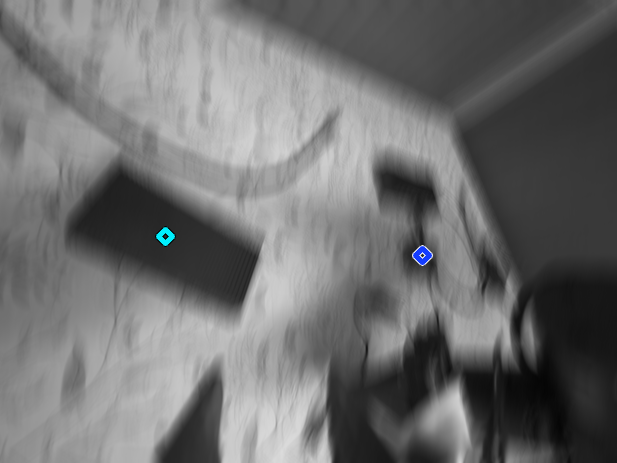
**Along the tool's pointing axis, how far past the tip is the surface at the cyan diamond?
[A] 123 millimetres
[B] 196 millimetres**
A

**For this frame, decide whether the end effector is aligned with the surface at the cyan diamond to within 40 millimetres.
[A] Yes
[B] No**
B

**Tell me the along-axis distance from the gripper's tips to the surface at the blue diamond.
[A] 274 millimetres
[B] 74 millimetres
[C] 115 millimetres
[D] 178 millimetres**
A

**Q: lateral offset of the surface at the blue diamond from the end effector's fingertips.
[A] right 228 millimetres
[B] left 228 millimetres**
A

